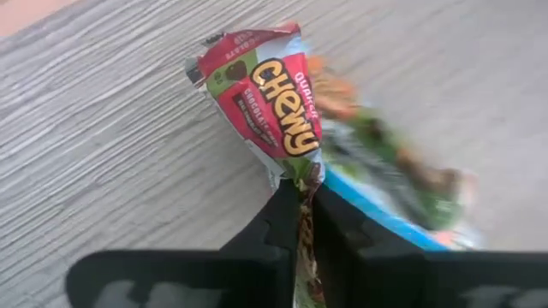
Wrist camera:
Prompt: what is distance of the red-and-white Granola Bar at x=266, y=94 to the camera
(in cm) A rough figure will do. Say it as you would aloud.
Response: nine centimetres

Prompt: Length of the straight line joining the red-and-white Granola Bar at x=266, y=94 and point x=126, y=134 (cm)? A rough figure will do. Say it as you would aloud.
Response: six centimetres

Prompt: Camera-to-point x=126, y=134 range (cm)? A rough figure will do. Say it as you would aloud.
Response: eleven centimetres

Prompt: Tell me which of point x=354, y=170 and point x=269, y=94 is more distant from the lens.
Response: point x=354, y=170

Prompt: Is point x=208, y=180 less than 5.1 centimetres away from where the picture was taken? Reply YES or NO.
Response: NO

